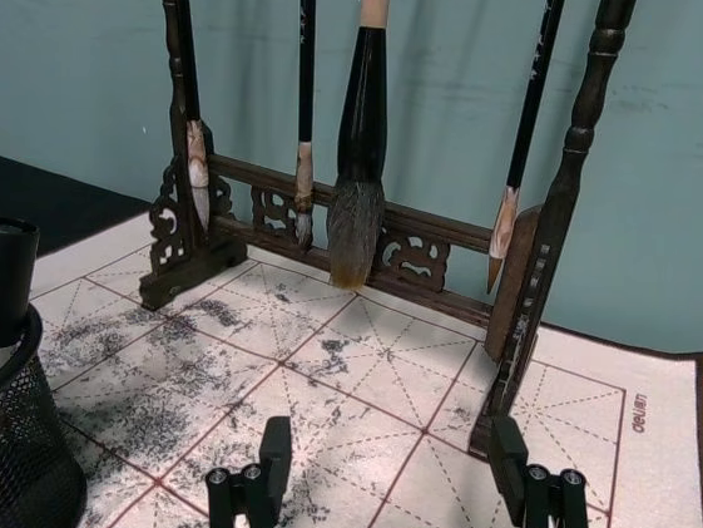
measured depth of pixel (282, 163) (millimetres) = 441
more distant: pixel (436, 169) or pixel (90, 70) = pixel (90, 70)
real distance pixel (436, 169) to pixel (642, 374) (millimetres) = 204
